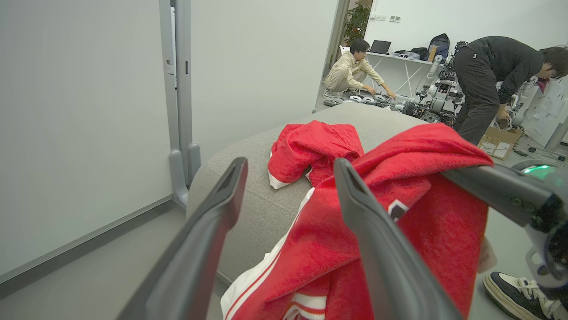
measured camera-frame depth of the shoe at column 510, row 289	590mm
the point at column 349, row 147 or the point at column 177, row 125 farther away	the point at column 177, row 125
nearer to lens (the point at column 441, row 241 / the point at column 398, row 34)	the point at column 441, row 241
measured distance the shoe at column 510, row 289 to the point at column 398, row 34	3998mm
